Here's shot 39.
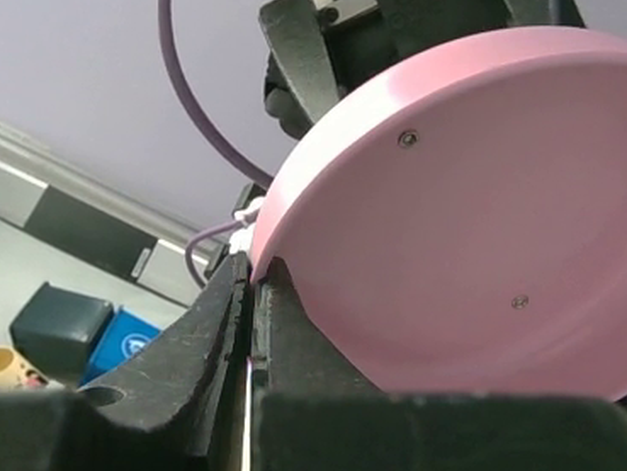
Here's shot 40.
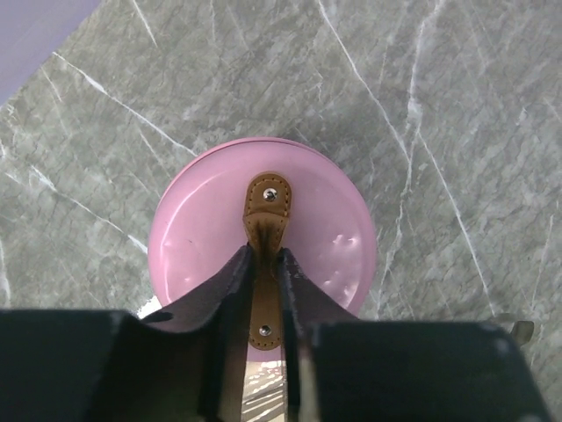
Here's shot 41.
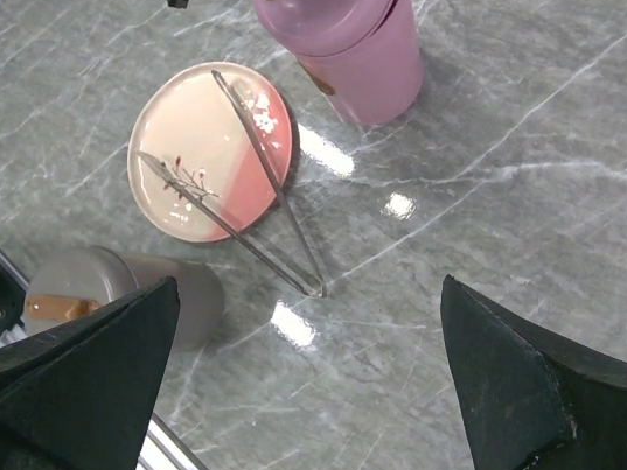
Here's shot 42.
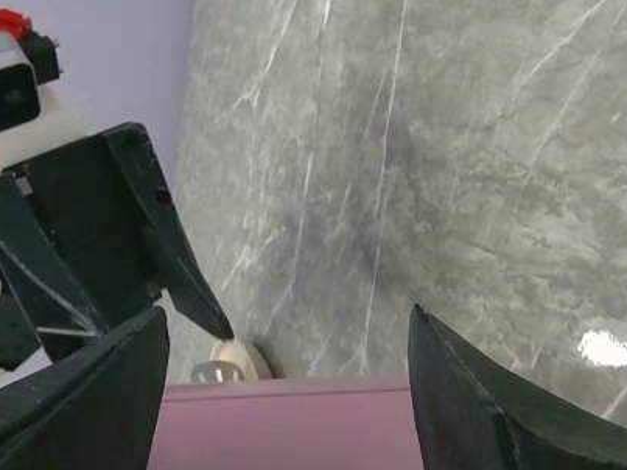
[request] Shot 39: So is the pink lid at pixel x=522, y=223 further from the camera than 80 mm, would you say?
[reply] Yes.
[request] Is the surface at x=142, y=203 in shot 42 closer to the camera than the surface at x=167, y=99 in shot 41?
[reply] Yes.
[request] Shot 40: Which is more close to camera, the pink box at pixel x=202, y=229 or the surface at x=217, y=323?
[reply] The surface at x=217, y=323.
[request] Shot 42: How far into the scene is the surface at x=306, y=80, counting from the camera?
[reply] 423 mm.
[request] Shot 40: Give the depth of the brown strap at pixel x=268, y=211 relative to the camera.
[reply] 144 mm.
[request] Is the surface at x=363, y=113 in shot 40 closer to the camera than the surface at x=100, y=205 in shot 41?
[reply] Yes.
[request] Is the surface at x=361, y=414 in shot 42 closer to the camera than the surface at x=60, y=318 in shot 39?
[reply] Yes.
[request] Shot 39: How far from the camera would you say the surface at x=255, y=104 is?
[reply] 844 mm.
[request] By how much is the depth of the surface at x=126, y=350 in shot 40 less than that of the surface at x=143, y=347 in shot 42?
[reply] 91 mm.
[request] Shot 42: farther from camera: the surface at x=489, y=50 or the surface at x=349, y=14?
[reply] The surface at x=349, y=14.
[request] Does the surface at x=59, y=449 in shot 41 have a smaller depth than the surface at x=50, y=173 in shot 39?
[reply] Yes.
